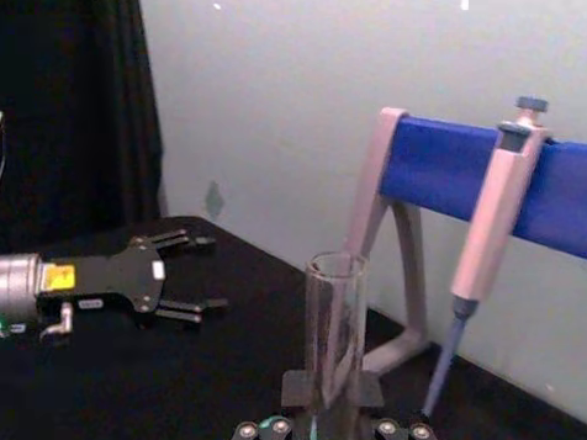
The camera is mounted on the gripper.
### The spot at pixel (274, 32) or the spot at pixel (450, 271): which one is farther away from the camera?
the spot at pixel (274, 32)

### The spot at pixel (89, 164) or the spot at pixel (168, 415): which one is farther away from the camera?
the spot at pixel (89, 164)

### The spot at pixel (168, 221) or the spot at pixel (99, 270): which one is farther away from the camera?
the spot at pixel (168, 221)

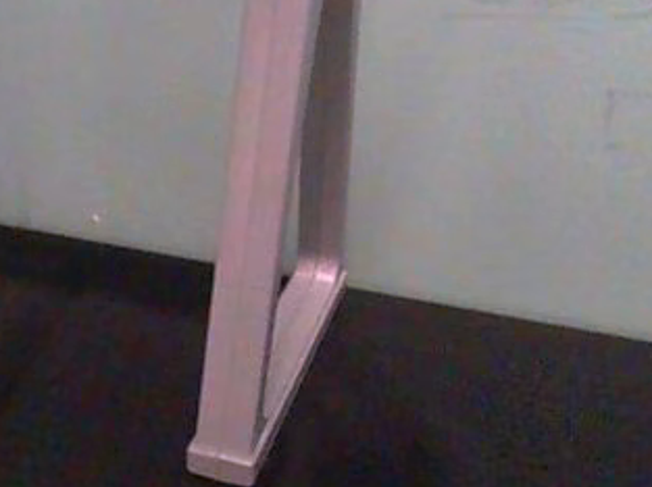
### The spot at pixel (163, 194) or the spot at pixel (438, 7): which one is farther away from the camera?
the spot at pixel (163, 194)

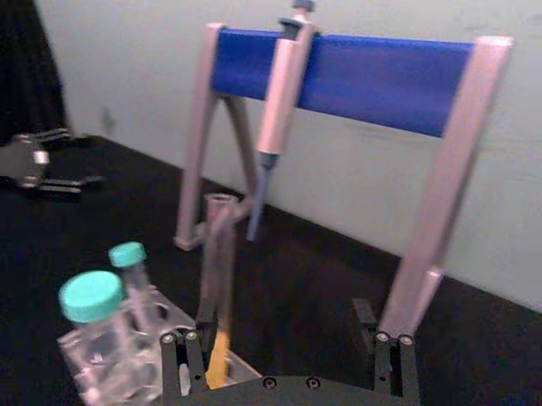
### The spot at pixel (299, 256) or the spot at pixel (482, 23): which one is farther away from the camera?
the spot at pixel (299, 256)

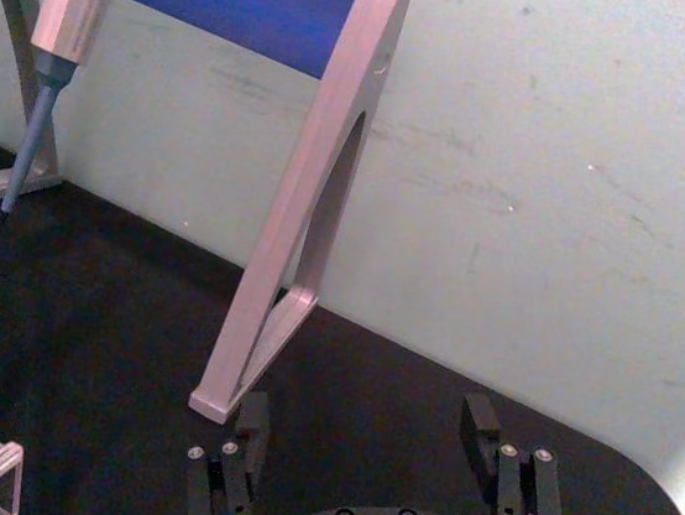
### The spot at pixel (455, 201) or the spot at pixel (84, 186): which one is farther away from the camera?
the spot at pixel (84, 186)

